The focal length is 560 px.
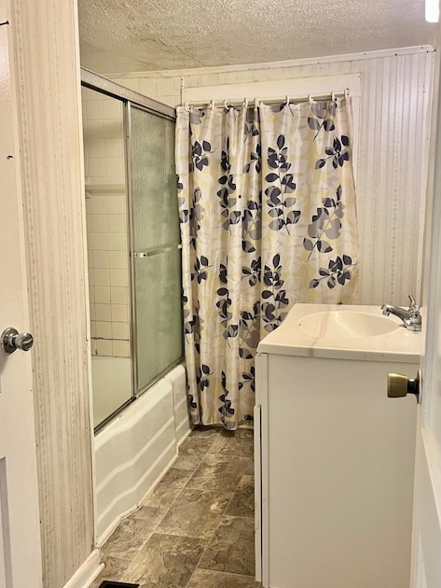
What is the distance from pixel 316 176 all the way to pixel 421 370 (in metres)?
2.16

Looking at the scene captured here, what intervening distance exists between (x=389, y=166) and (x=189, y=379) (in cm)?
170

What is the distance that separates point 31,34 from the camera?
167cm

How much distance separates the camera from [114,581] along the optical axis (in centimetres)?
210

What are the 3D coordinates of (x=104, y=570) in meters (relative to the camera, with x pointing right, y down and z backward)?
(-0.44, 1.06, -2.17)

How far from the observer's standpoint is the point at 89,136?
279cm

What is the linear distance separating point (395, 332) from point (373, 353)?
0.98 ft

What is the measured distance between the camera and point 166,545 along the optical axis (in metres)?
2.33

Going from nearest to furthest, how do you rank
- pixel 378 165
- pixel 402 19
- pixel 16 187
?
1. pixel 16 187
2. pixel 402 19
3. pixel 378 165

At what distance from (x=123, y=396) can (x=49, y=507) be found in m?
0.98

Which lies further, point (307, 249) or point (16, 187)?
point (307, 249)

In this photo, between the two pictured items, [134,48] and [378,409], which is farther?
[134,48]

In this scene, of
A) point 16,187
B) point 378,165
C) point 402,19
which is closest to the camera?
point 16,187

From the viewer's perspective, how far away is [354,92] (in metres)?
3.04

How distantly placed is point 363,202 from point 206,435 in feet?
5.46

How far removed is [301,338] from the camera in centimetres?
192

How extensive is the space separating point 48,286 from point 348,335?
4.22 feet

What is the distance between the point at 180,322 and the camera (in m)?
3.53

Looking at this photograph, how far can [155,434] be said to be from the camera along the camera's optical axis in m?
2.92

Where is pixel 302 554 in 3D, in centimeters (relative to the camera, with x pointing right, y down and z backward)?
(27, 87, -189)

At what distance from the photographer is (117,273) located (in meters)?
2.84

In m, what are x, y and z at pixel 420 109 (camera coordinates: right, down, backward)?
(1.05, -0.97, -2.97)

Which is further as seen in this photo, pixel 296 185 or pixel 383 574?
pixel 296 185
